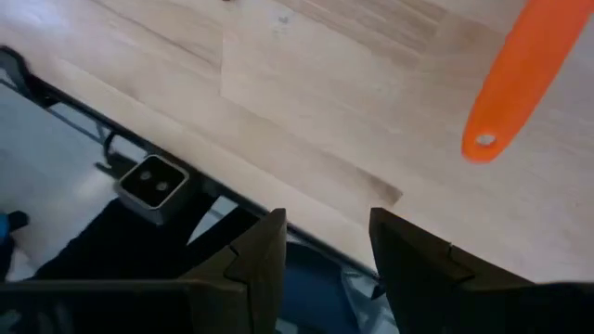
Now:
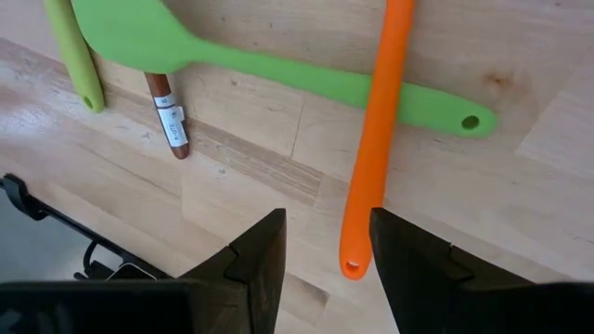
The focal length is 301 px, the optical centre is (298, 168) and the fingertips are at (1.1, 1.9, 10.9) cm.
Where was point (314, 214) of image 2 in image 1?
[413, 82]
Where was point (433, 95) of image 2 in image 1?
out of view
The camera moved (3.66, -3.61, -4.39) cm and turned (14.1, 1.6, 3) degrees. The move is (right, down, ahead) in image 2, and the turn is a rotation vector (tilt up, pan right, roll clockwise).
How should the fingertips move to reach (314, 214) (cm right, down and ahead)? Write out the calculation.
Match in image 1: (413, 82)
Lens distortion: small
With the camera's turn undone = (413, 82) rotated by (-14.1, -1.6, -3) degrees = (397, 153)
Shift in x = 397 - 314 = 83 px
Pixels from centre = 397 - 298 = 99 px
Depth = (focal length · move right - pixels from centre · move ahead) / shift = (301 · 3.66 - 99 · (-4.39)) / 83 = (1101.66 - (-434.61)) / 83 = 1536.27 / 83 = 18.5 cm
Right of the camera = (x - centre x) · depth / focal length = (314 - 298) · 18.5 / 301 = 1.0 cm
Down from the camera = (y - centre y) · depth / focal length = (214 - 168) · 18.5 / 301 = 2.8 cm
From the fingertips = (right, down, depth) - fingertips = (1.0, 2.8, 18.5) - (1.1, 1.9, 10.9) = (-0.1, 0.9, 7.6) cm
Between the fingers? no
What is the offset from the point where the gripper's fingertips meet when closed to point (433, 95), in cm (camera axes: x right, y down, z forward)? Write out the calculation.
Match in image 1: out of view, so can't triangulate
Depth ≈ 12.1 cm
Right of the camera = (x - centre x) · depth / focal length = (433 - 298) · 12.1 / 301 = 5.4 cm
Down from the camera = (y - centre y) · depth / focal length = (95 - 168) · 12.1 / 301 = -2.9 cm
From the fingertips = (right, down, depth) - fingertips = (5.4, -2.9, 12.1) - (1.1, 1.9, 10.9) = (4.3, -4.8, 1.2) cm
Between the fingers? no
